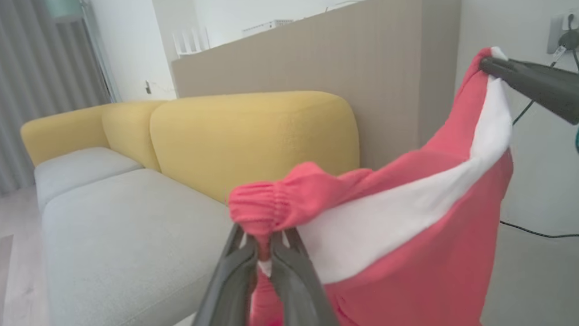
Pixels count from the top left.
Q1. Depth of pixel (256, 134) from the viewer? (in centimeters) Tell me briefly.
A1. That's 78.6 centimetres.

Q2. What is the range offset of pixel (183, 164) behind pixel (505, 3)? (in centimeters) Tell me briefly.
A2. It's 45.3 centimetres farther away.

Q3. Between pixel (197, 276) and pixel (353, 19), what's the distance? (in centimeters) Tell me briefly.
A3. Somewhere around 79.5 centimetres.

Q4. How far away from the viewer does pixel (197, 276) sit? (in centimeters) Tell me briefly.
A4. Around 61.5 centimetres.

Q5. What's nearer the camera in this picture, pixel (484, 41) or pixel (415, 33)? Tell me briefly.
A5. Pixel (415, 33).

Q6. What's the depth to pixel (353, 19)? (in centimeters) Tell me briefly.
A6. I'd estimate 82.3 centimetres.

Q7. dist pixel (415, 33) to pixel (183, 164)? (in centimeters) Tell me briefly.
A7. About 99.5 centimetres, straight-line.

